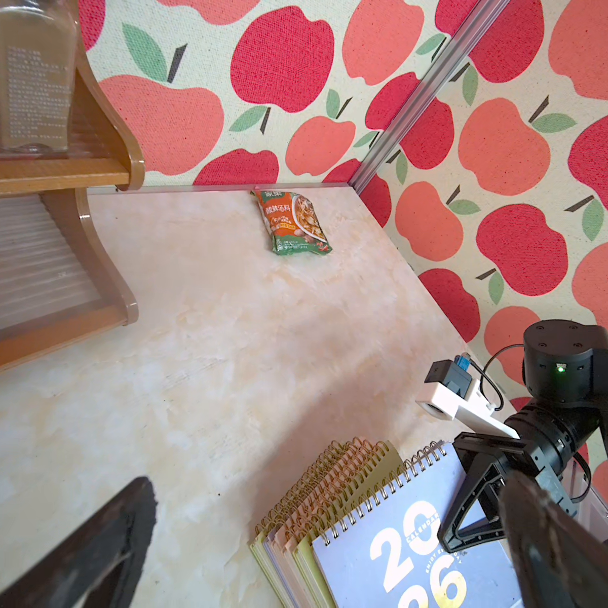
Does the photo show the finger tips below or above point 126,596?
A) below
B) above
B
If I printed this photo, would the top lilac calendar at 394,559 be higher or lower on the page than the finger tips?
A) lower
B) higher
A
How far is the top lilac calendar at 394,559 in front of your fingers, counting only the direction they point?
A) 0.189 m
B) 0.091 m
B
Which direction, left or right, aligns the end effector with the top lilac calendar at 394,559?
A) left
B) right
B
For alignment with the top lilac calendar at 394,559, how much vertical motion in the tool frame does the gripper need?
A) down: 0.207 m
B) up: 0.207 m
A
